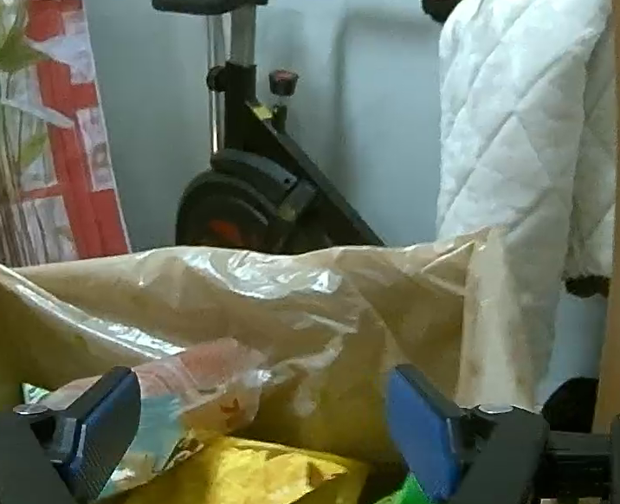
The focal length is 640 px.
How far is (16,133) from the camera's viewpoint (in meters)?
0.979

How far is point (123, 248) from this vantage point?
1.162 m

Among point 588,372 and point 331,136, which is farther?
point 331,136

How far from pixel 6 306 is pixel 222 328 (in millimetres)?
140

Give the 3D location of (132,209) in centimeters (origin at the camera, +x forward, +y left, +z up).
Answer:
(155.8, 43.9, 10.5)

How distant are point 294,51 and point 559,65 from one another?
97.4cm

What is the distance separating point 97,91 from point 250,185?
34.3 cm

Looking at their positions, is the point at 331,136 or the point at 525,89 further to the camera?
the point at 331,136

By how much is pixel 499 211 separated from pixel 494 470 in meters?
0.622

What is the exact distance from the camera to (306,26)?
1438mm

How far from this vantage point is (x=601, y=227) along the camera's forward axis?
25.79 inches

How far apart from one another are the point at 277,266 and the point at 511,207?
43.0 cm

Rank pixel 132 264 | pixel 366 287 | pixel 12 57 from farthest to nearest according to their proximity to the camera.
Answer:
pixel 12 57, pixel 132 264, pixel 366 287

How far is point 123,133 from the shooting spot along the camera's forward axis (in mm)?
1521

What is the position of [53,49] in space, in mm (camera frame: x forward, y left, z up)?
(995, 432, 341)

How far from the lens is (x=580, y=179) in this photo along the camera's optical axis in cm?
64.4

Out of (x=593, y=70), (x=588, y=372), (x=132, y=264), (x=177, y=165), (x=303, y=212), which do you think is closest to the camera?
(x=132, y=264)

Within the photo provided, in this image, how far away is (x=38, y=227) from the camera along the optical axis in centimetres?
103.8

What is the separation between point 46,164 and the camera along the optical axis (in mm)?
1028

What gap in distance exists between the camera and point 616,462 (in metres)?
0.077

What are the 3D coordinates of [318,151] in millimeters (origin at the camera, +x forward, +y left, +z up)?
(1519, -20, 238)

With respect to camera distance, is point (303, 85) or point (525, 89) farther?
point (303, 85)

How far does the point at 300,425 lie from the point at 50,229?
88.4cm
